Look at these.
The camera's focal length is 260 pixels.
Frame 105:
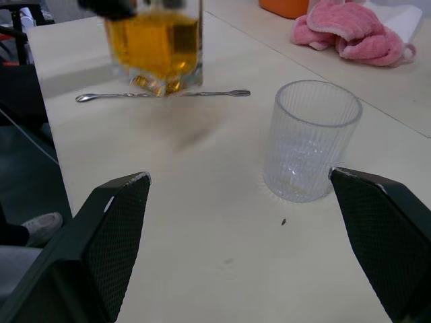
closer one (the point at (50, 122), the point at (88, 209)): the point at (88, 209)
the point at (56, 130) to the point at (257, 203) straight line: 10 in
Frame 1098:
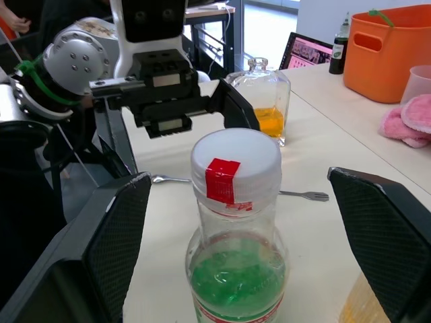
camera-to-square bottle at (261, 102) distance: 16 in
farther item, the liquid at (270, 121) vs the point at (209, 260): the liquid at (270, 121)
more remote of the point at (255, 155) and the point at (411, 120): the point at (411, 120)
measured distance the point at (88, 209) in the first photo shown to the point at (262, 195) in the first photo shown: 8 in
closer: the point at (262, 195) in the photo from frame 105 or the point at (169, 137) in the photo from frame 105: the point at (262, 195) in the photo from frame 105
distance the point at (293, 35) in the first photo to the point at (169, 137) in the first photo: 13 in
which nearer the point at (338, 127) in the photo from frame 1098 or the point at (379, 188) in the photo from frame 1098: the point at (379, 188) in the photo from frame 1098
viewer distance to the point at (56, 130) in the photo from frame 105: 13 in
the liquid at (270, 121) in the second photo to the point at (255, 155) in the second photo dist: 13 in
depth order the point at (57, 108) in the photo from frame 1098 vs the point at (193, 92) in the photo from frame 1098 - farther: the point at (57, 108) in the photo from frame 1098
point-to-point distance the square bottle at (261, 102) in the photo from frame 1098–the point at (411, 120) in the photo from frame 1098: 9 in
